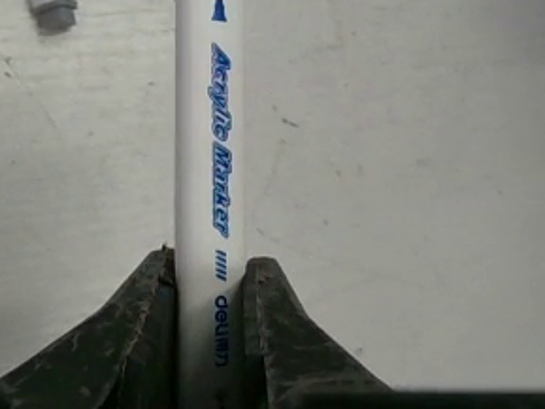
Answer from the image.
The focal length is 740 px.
I want to know how far the point at (183,313) is from the camera. Give it in cm. Answer: 12.7 cm
What's the length of the vector from the point at (183,313) to the point at (125,25)? Give it in cm. Answer: 13.0 cm
Of the point at (125,25) and the point at (355,98), which has the smaller depth? Answer: The point at (125,25)
From where the camera stands, is the point at (191,376) or the point at (95,8) closer? Answer: The point at (191,376)
If I'm looking through this camera, how far away is the point at (281,238)? Give it in cm. Answer: 25.7 cm
Is the point at (170,38) out past 38 cm from the camera? Answer: Nope
